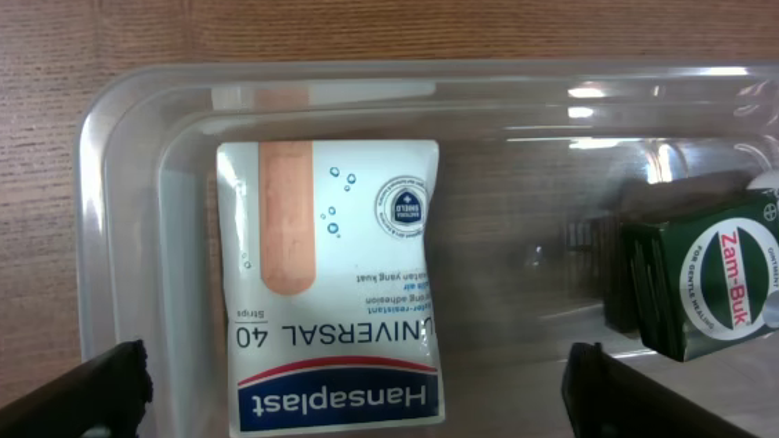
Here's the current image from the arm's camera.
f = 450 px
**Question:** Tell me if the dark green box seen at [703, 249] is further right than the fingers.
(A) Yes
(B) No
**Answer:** A

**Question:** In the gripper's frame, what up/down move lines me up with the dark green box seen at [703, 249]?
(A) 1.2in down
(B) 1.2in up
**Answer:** A

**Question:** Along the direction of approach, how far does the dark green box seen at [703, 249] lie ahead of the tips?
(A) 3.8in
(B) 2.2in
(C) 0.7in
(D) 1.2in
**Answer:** A

